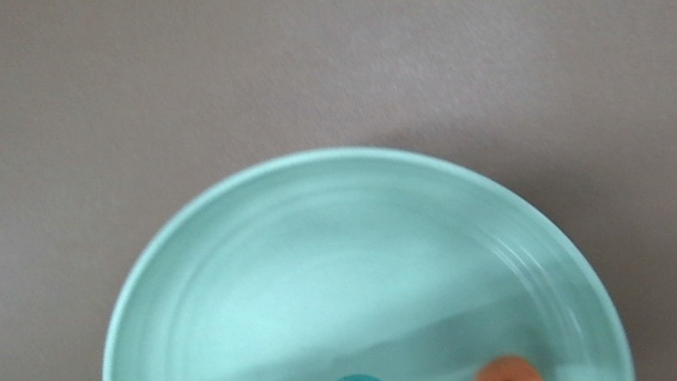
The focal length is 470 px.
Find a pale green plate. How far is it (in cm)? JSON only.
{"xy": [326, 265], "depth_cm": 18.3}
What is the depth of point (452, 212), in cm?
17.0
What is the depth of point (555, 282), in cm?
17.0
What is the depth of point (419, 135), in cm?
17.6
